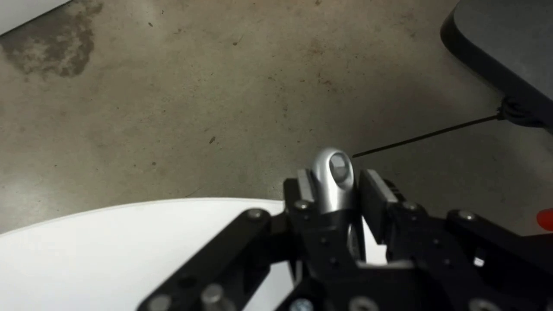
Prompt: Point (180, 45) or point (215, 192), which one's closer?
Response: point (215, 192)

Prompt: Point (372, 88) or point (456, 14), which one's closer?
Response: point (456, 14)

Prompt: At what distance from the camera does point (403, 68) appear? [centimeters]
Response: 120.4

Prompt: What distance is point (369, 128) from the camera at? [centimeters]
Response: 110.8

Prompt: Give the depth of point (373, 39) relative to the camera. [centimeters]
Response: 124.9

